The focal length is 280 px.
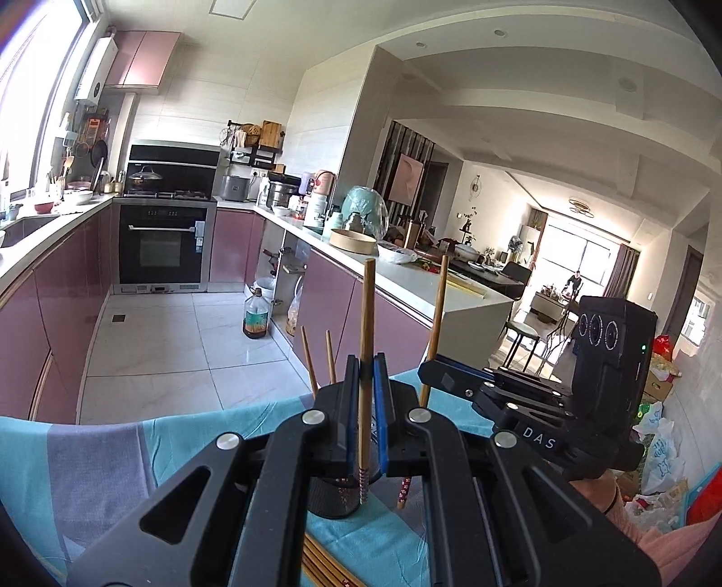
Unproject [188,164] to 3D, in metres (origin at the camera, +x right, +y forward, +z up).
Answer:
(-1.491, 1.849, 1.089)

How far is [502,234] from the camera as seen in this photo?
4.96 m

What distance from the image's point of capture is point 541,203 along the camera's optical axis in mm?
4748

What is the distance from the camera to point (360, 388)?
11.0 centimetres

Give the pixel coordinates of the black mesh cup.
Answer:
(332, 501)

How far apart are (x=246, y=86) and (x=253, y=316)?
2.12 m

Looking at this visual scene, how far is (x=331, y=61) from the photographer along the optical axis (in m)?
1.74

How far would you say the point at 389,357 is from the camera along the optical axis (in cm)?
89.1

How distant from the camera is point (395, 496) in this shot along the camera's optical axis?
27.5 cm

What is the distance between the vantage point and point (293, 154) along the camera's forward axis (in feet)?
7.21

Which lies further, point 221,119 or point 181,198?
point 221,119

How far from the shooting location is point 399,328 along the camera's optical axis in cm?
85.6

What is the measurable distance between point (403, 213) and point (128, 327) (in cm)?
350.8

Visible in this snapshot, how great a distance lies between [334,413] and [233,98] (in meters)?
2.82

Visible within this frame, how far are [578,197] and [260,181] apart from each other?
4.66m

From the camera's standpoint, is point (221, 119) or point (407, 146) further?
point (407, 146)

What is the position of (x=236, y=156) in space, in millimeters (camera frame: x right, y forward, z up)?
(-1169, 2163, 1245)

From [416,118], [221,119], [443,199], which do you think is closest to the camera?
[221,119]
